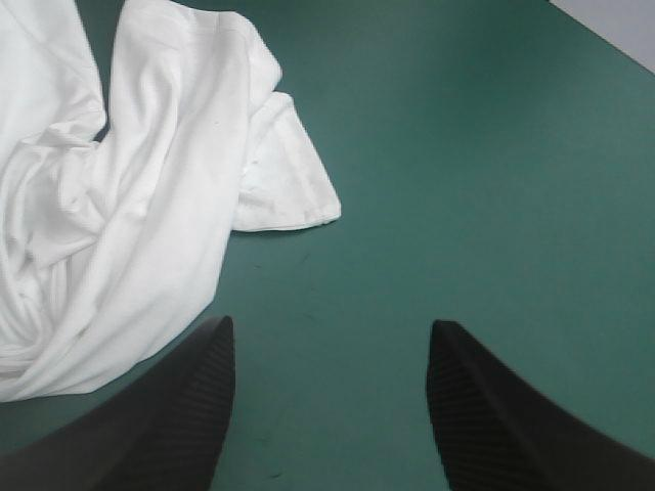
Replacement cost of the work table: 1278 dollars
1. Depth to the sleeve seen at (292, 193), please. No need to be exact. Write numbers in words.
Forty centimetres.
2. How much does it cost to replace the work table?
Replacing the work table costs 1278 dollars.
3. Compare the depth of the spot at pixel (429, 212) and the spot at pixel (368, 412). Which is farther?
The spot at pixel (429, 212).
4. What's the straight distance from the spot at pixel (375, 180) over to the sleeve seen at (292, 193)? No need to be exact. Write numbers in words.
Eight centimetres.
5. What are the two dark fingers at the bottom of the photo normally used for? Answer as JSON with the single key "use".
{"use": "gripping and holding objects"}
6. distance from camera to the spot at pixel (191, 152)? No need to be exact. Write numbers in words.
Thirty-five centimetres.
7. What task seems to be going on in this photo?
A gripper seems to be getting ready to straighten or fold a piece of white fabric.
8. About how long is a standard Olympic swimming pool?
50 metres
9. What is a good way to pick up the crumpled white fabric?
Pinch it gently by an edge
